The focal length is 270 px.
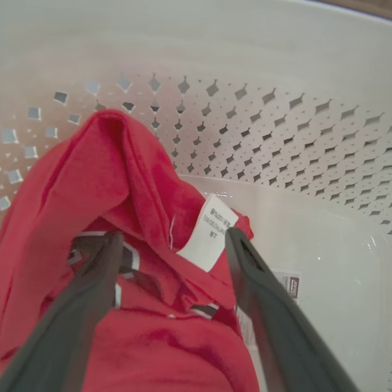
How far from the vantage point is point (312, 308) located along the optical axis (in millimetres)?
208

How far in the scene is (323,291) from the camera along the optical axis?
210 mm

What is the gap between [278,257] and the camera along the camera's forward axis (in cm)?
21.3

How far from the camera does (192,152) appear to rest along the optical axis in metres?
0.171

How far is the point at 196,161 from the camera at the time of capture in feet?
0.592

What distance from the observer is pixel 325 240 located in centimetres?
21.0

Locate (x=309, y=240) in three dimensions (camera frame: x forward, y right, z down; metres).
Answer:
(0.211, 0.087, 0.034)

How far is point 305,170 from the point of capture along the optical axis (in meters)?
0.177

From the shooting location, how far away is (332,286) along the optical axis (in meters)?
0.210

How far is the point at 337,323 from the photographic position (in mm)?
208
